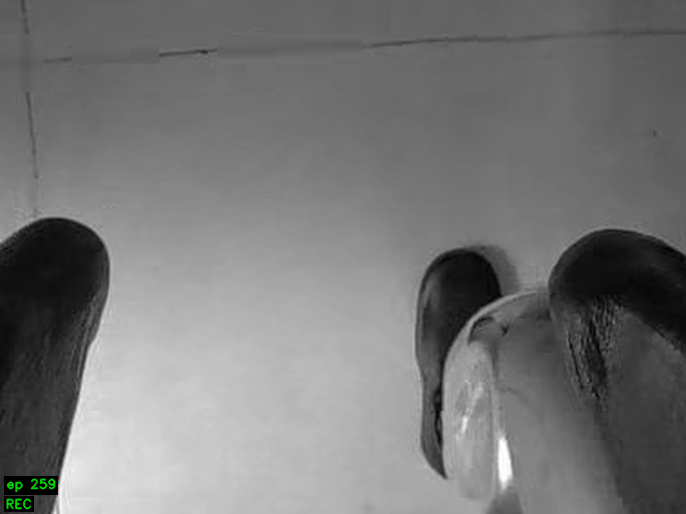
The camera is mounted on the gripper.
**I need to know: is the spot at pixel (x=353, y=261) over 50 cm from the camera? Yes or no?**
yes

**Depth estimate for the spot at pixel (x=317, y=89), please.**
61.5 cm

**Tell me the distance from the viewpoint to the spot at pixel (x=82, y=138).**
61.9 cm

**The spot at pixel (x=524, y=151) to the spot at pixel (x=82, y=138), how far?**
37.4 cm

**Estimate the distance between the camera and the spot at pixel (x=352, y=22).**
60.5 cm

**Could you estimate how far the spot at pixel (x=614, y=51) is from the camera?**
61.9 cm

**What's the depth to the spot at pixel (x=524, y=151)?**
63.0 cm

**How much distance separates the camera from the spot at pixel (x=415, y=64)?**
61.4 cm

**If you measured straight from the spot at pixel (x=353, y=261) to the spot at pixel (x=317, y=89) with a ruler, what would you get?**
14.9 cm

